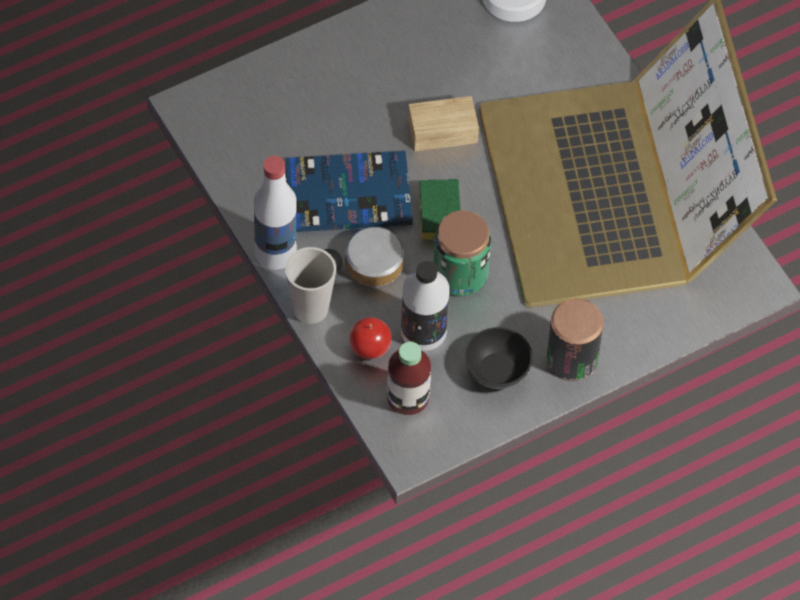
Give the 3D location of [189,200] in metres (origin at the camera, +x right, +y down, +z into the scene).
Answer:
(-0.374, -0.177, 6.353)

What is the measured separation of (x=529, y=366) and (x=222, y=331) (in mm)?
1257

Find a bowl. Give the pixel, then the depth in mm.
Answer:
[498, 357], 5105 mm

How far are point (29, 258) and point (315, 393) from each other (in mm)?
572

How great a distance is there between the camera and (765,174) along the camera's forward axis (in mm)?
5038

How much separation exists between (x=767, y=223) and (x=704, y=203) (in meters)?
1.219

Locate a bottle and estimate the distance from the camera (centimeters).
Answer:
[425,307], 501.2 centimeters

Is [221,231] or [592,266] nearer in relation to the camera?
[592,266]

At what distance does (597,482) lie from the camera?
6077 mm

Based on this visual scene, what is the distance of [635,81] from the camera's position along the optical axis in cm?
534.5

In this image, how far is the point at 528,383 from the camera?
508.8 cm

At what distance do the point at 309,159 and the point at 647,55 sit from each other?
4.673 ft

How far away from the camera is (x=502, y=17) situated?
5.406 m

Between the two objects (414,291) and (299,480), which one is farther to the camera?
(299,480)

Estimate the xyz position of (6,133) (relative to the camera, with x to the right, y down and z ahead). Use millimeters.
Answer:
(-707, -299, 6418)

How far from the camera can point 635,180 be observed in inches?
206.89

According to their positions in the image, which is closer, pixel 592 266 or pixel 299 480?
pixel 592 266

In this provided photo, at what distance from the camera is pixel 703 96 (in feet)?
17.025

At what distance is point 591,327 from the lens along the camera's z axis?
5010 mm
